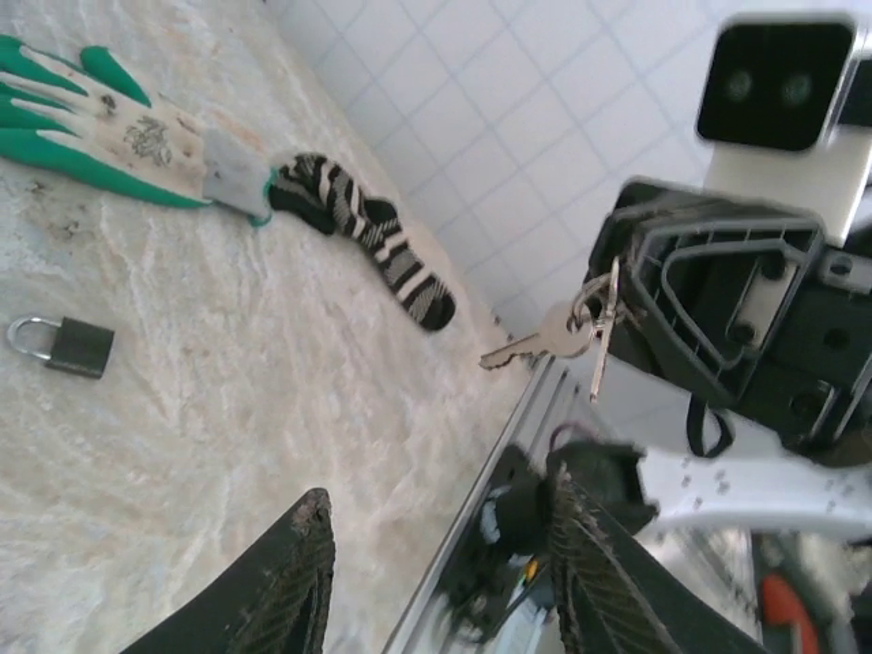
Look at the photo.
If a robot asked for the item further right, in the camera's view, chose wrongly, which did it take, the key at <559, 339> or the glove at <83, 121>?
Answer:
The glove.
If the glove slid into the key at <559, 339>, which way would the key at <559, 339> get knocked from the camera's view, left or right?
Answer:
Right.
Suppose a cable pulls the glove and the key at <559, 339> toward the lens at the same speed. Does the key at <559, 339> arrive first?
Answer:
Yes.
